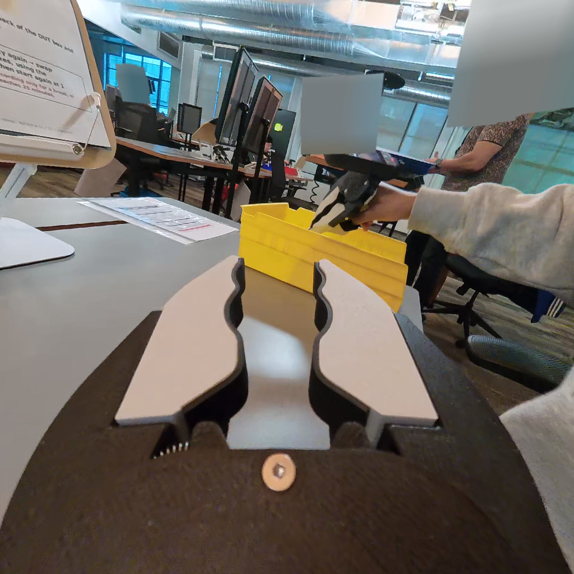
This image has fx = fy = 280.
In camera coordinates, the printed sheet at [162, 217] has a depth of 65 cm.
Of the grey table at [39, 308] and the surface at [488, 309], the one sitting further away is the surface at [488, 309].
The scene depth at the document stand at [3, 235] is 37 cm.
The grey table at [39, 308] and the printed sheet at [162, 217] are 42 cm apart.
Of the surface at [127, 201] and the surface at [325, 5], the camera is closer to the surface at [127, 201].
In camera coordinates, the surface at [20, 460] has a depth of 16 cm.
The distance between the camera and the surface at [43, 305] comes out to 28 cm.
